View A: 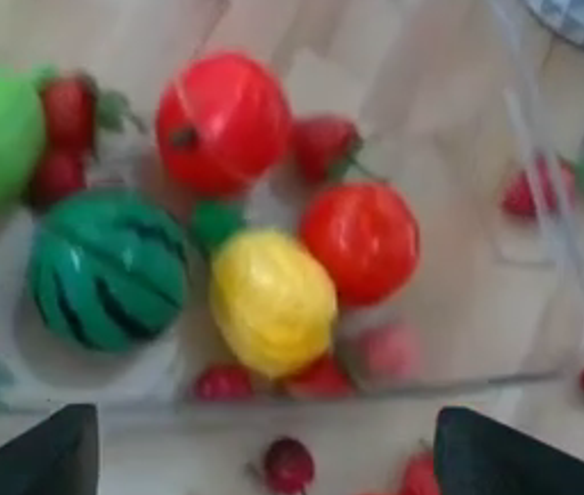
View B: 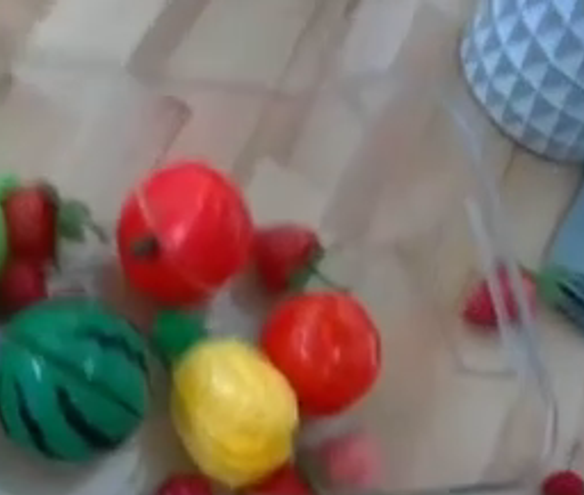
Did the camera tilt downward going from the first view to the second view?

no

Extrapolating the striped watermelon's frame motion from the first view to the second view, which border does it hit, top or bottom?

bottom

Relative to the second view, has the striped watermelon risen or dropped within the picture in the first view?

risen

